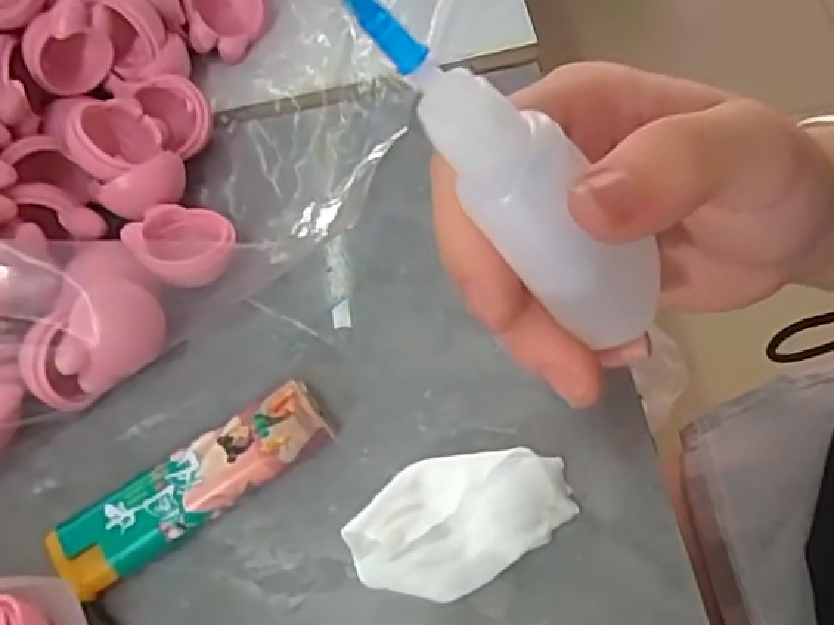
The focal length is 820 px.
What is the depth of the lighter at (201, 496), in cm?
22.9
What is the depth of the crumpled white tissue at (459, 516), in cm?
22.5
